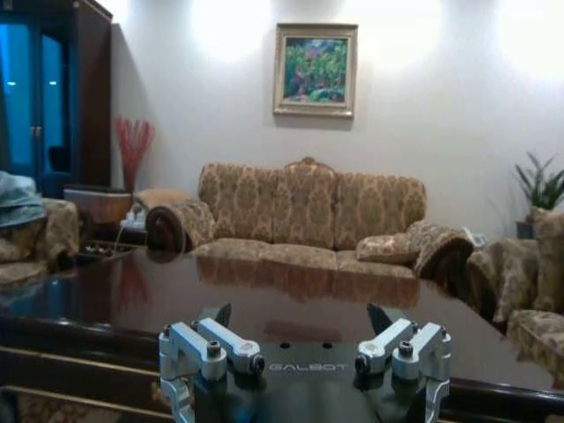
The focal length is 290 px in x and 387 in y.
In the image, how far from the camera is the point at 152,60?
10.031 feet

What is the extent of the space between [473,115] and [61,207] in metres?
3.376

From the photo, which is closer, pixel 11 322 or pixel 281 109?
pixel 11 322

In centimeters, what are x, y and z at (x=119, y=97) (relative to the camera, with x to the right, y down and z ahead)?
(-181.2, -96.3, 311.4)

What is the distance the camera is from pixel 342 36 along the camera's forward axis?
110.58 inches

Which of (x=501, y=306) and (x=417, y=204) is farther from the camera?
(x=417, y=204)

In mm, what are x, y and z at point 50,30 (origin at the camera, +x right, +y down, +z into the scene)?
(-2256, -1328, 2744)

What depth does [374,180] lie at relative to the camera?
2569mm

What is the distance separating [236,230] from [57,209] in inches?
52.11

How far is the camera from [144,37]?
3.056 metres

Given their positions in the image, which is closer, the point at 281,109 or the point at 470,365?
the point at 470,365

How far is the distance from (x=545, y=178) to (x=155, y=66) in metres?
3.910

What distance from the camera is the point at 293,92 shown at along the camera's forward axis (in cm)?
291.6

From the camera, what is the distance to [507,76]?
2.664 metres

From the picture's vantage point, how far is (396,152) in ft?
9.234

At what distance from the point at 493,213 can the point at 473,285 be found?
133.3cm

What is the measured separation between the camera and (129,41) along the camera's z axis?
10.097 feet
